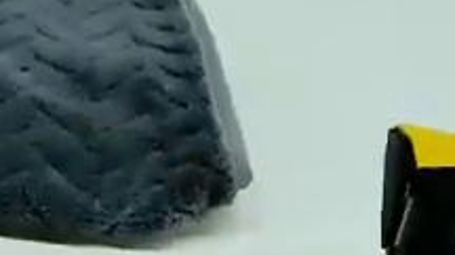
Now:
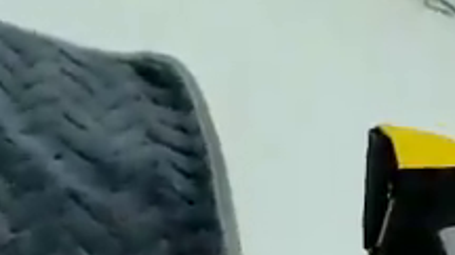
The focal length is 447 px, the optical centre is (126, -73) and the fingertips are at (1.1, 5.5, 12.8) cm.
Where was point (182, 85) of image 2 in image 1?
out of view
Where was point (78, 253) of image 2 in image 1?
[47, 172]
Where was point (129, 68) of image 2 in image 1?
out of view
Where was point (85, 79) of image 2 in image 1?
out of view
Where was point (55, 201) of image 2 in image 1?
[21, 115]
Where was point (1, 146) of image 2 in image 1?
out of view
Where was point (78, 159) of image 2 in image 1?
[51, 70]
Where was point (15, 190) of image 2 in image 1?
out of view
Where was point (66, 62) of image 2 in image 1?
out of view
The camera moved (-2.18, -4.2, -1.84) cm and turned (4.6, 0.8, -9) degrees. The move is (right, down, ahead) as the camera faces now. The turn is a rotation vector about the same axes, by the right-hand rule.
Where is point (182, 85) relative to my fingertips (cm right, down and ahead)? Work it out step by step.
Same point in image 1: out of view, so can't triangulate
Depth by eye ≈ 24.6 cm
Right of the camera ≈ 3.2 cm
Down from the camera ≈ 9.2 cm
Offset = (right, down, depth) - fingertips = (3.2, 9.2, 24.6) - (1.1, 5.5, 12.8) = (2.1, 3.7, 11.8) cm
Between the fingers? no
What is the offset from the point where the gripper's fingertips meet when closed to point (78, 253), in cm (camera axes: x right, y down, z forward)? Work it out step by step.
Same point in image 1: (47, 172)
Lens distortion: noticeable, but triangulation still works here
Corrected for the turn = (47, 172) rotated by (-4.6, -0.8, 9) degrees = (-6, 205)
Disparity in x = -6 - 78 = -84 px
Pixels from centre = -6 - 126 = -132 px
Depth = (focal length × move right - pixels from centre × move ahead) / disparity = (447 × (-2.18) - (-132) × (-1.84)) / (-84) = (-974.46 - 242.88) / (-84) = -1217.34 / (-84) = 14.5 cm
Right of the camera ≈ -1.9 cm
Down from the camera ≈ 13.2 cm
Offset = (right, down, depth) - fingertips = (-1.9, 13.2, 14.5) - (1.1, 5.5, 12.8) = (-3.0, 7.7, 1.7) cm
Between the fingers? no
